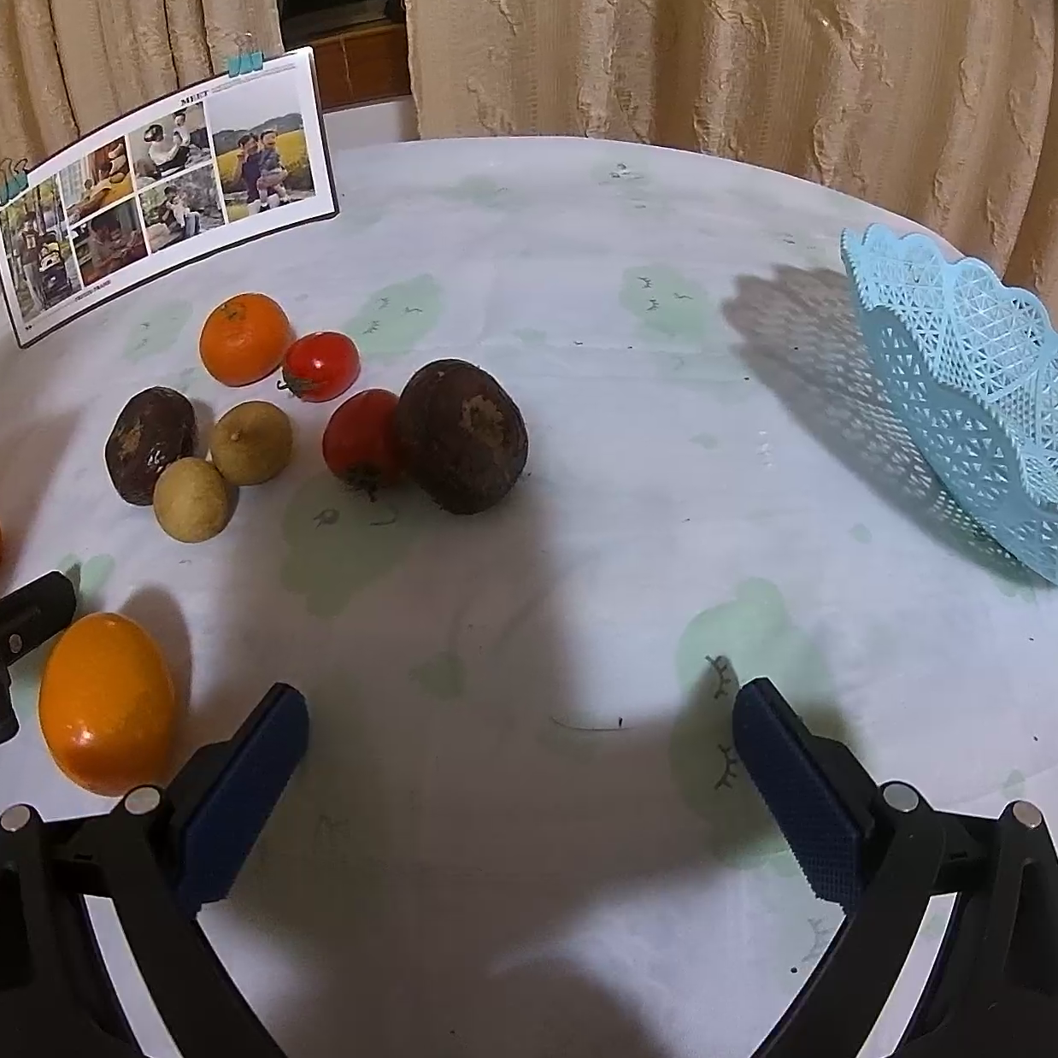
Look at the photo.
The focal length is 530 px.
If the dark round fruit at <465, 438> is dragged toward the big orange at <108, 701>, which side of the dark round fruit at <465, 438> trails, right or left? right
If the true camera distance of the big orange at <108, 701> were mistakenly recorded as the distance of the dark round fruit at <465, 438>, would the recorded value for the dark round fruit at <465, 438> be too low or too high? too low
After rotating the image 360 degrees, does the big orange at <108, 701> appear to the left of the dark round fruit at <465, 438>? yes
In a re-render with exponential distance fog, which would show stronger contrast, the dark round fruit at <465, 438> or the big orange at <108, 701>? the big orange
